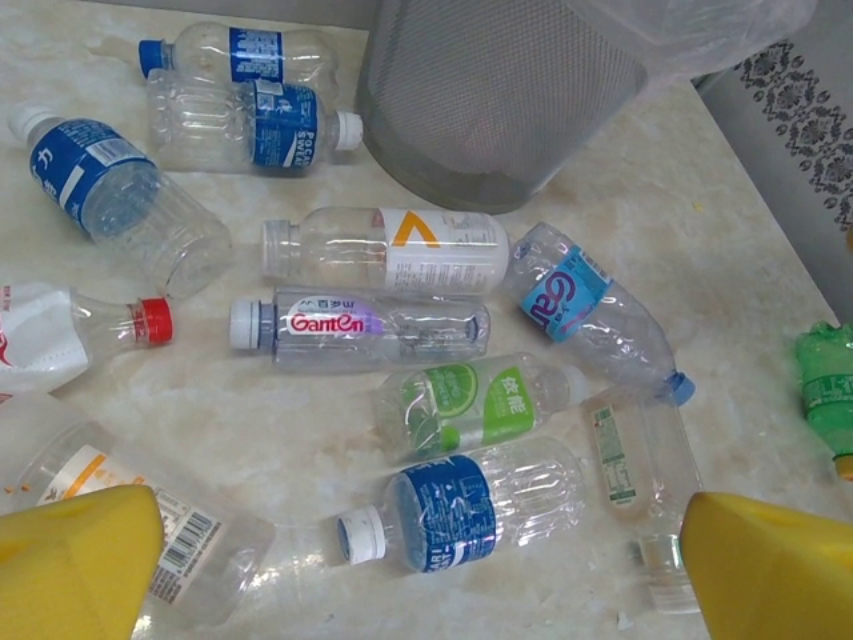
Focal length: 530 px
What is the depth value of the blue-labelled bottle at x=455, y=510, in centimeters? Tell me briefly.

From the viewpoint of this photo, the blue-labelled bottle at x=455, y=510 is 31.0 cm away.

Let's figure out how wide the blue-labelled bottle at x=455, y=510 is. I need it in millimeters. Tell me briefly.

To grasp the blue-labelled bottle at x=455, y=510, the gripper must open about 63 mm.

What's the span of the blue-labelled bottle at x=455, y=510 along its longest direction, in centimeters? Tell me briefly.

The true length of the blue-labelled bottle at x=455, y=510, not its pixel size, is 16.1 cm.

